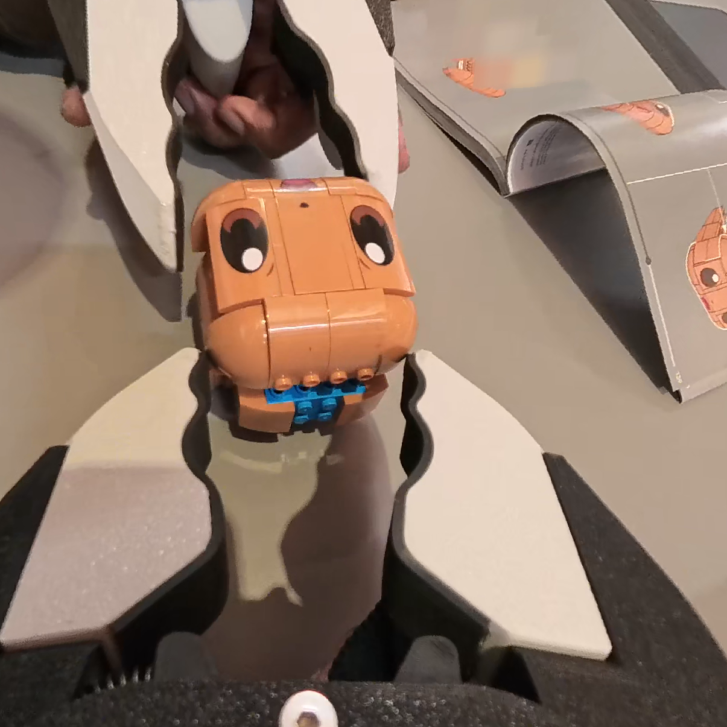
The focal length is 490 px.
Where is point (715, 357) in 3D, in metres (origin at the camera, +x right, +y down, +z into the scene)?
(0.158, -0.002, 0.242)

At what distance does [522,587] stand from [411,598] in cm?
1.6

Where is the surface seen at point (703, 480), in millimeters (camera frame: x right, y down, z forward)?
(136, 48, 212)

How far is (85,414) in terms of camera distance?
6.31 inches

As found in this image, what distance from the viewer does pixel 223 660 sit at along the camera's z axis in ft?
0.438

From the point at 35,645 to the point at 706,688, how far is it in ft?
0.266

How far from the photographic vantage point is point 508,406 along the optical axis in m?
0.207

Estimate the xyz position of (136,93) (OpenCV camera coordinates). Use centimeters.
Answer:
(-6.9, -8.1, 14.4)

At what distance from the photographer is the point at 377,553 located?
0.162m

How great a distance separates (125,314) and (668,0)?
1.856ft

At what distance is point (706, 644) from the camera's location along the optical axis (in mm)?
66

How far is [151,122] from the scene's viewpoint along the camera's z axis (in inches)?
5.69

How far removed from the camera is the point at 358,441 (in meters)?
0.182

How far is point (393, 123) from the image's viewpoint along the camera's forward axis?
0.548 ft

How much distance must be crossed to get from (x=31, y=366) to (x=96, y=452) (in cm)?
10.8

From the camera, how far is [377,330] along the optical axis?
0.131m
